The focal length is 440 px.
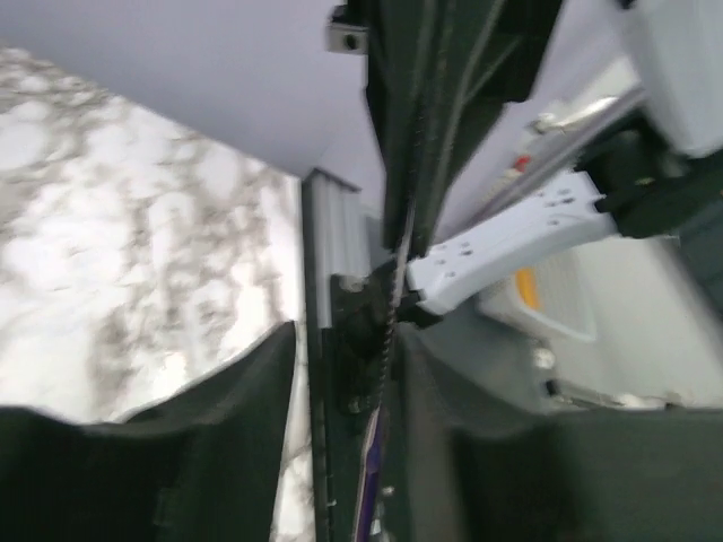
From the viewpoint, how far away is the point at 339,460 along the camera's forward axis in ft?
1.58

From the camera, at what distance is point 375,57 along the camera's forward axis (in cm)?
15.8

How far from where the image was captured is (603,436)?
0.107ft

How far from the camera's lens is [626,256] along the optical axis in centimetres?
218.9

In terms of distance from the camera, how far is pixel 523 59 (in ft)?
0.47

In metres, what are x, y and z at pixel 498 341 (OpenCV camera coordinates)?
(0.255, 0.124, 0.840)

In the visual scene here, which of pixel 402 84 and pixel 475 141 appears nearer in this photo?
pixel 402 84

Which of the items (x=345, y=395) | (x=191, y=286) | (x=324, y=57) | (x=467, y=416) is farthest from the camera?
(x=324, y=57)

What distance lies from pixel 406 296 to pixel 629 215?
0.22m

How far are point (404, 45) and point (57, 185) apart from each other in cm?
45.5

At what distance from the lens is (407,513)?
1.641ft

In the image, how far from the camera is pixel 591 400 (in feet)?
2.99

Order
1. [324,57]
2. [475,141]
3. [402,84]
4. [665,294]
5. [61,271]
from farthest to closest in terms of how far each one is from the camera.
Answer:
[665,294] → [324,57] → [61,271] → [475,141] → [402,84]

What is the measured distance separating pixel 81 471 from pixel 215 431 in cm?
2.8

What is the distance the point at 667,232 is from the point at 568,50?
1.230 ft

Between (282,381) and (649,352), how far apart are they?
2342 mm

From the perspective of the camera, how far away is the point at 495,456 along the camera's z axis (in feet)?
0.15

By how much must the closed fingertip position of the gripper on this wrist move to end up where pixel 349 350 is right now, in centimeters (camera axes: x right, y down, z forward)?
(-1.2, 7.4, 40.8)

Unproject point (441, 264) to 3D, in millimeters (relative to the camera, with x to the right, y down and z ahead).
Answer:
(81, -12, 466)

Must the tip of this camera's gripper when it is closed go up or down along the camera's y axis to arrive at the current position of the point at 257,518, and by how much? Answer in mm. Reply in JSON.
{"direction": "down", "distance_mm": 35}

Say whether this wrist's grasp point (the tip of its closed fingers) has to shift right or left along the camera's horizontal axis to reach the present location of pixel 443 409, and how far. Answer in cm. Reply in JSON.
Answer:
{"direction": "right", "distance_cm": 2.0}

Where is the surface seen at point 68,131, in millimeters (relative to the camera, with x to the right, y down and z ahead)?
(-321, -157, 474)

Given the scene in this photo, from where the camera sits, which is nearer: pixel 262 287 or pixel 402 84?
pixel 402 84

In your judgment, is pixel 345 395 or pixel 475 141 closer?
pixel 475 141

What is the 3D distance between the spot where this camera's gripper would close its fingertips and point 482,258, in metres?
0.32

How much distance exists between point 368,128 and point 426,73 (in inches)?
23.60

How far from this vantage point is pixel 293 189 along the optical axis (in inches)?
26.62
